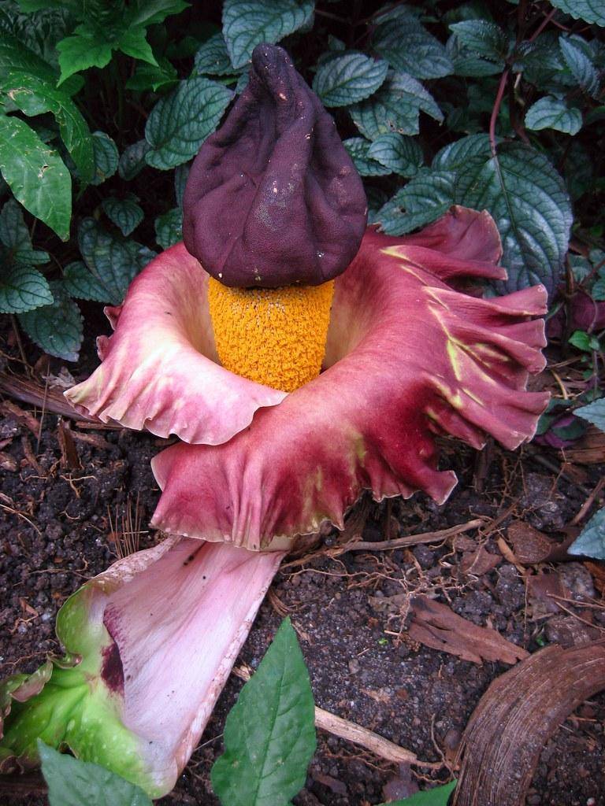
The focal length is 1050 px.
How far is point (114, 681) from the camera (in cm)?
73.6
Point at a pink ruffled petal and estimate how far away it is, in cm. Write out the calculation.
Position in the image: (373, 399)
Endpoints: (189, 534), (540, 286)
Size in the image = sqrt((540 - 189)^2 + (534 - 286)^2) = 430 px
Actual size ≈ 29.4 cm
Depth = focal length * actual size / size in the image = 1050 * 29.4 / 430 = 71.8 cm
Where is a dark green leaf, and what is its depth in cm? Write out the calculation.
Position in the image: (395, 107)
Endpoints: (354, 122), (431, 95)
Size in the image = sqrt((431 - 354)^2 + (122 - 95)^2) = 82 px
Actual size ≈ 7.1 cm
Depth = focal length * actual size / size in the image = 1050 * 7.1 / 82 = 90.9 cm
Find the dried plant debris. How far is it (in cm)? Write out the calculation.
Position in the image: (458, 634)
Endpoints: (411, 615), (521, 659)
Size in the image = sqrt((521 - 411)^2 + (659 - 615)^2) = 118 px
Actual size ≈ 9.0 cm
Depth = focal length * actual size / size in the image = 1050 * 9.0 / 118 = 80.1 cm
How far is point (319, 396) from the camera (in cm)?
70.4
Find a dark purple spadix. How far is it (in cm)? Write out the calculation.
Position in the image: (275, 187)
Endpoints: (270, 286), (280, 49)
Size in the image = sqrt((280 - 270)^2 + (286 - 49)^2) = 237 px
Actual size ≈ 16.2 cm
Depth = focal length * actual size / size in the image = 1050 * 16.2 / 237 = 71.8 cm
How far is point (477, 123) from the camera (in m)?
0.973
